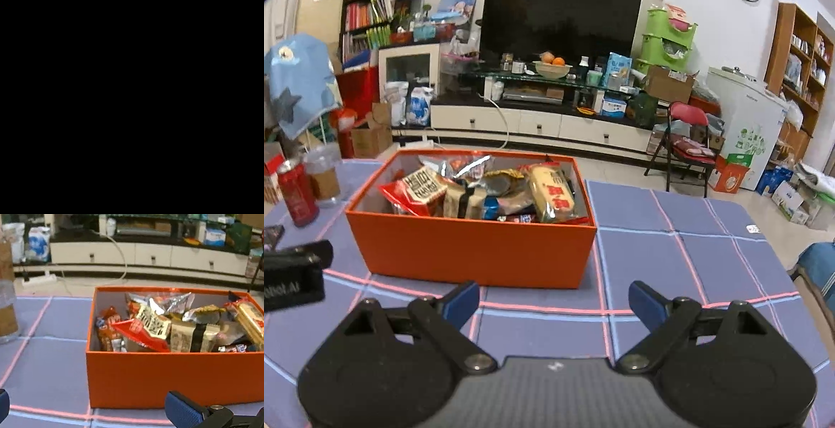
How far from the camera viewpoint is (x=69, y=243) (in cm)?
150.7

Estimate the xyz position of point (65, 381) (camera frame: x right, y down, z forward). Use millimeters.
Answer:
(-101, 93, 351)

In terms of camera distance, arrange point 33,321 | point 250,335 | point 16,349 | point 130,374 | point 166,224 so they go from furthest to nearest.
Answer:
point 166,224 → point 33,321 → point 16,349 → point 250,335 → point 130,374

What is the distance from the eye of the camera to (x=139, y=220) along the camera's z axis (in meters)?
1.580

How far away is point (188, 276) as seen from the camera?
161.4cm

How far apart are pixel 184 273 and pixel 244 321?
133.7cm

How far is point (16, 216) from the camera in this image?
5.135 ft

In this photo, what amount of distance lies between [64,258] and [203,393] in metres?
1.464

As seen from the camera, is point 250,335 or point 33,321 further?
point 33,321

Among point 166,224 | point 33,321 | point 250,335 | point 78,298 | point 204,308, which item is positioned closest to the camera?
point 250,335

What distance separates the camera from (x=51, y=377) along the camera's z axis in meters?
0.353

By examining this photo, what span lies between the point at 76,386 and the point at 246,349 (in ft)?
0.834

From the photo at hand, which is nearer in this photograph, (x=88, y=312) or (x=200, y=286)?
(x=88, y=312)

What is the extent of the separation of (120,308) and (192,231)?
1.405 metres

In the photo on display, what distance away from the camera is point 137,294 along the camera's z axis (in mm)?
406

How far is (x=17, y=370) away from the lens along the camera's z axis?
14.08 inches

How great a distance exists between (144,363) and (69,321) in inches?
10.52

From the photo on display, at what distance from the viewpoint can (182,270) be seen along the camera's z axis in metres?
1.603

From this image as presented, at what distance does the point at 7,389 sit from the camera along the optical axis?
1.057 feet

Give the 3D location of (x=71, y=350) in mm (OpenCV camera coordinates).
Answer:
(-106, 51, 413)

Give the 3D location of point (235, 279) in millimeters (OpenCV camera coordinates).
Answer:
(757, -302, 1605)

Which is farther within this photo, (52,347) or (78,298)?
(78,298)

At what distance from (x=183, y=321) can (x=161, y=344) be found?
2.14 inches
